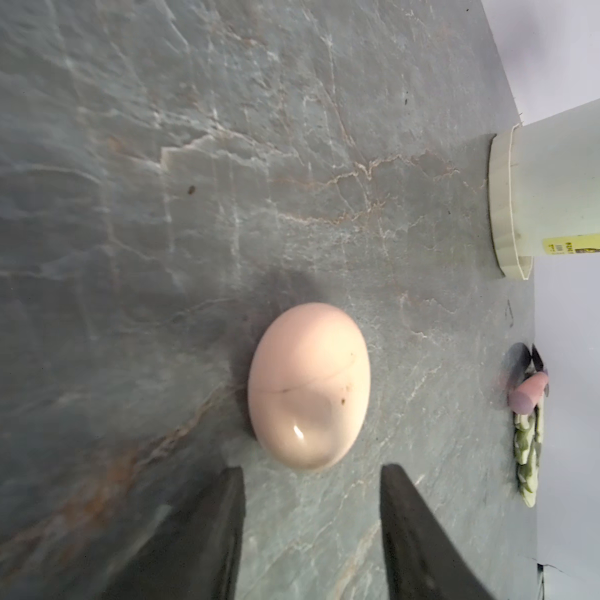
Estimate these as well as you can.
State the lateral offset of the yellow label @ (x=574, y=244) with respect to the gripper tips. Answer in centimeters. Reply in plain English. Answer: The lateral offset of the yellow label @ (x=574, y=244) from the gripper fingertips is 27.2 cm to the right.
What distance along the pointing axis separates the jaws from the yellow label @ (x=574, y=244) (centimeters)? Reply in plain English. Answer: The approach-axis offset between the TCP and the yellow label @ (x=574, y=244) is 26.0 cm.
